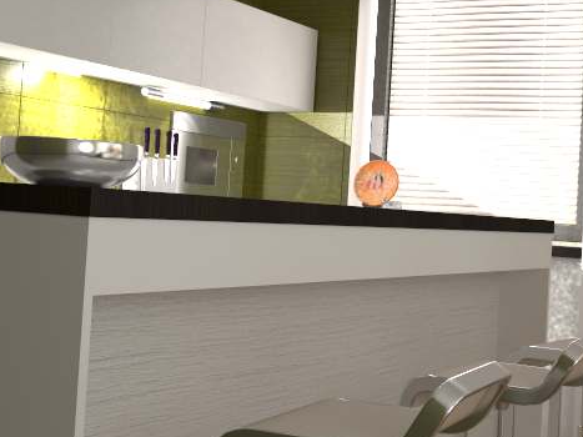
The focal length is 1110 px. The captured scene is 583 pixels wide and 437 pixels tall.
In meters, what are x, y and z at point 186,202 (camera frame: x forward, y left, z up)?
(2.24, 0.21, 0.03)

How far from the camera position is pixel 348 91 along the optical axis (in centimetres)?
572

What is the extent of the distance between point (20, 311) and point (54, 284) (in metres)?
0.10

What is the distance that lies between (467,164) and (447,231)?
214 centimetres

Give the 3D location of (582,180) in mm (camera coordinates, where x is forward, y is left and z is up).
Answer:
(5278, -1390, 183)

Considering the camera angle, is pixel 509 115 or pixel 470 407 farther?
pixel 509 115

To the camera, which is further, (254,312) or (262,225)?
(254,312)

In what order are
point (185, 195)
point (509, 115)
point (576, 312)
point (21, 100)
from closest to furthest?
1. point (185, 195)
2. point (21, 100)
3. point (576, 312)
4. point (509, 115)

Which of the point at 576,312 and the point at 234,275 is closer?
the point at 234,275

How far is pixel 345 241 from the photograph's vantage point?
2889 millimetres

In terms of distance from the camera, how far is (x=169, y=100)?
5197mm

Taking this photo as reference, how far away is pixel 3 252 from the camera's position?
2.08m

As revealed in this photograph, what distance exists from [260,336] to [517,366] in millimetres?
678

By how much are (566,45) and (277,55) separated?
1412mm

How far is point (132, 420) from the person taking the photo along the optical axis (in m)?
2.48

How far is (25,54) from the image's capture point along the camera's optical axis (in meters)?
4.11

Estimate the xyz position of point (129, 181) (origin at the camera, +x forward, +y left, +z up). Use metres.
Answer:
(4.85, 0.71, 0.16)

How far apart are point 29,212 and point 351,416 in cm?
71

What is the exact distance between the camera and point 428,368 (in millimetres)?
3989

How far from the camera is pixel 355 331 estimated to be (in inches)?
136

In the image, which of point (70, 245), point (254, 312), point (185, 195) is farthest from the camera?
point (254, 312)

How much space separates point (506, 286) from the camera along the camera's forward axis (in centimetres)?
462

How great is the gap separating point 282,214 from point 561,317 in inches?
115
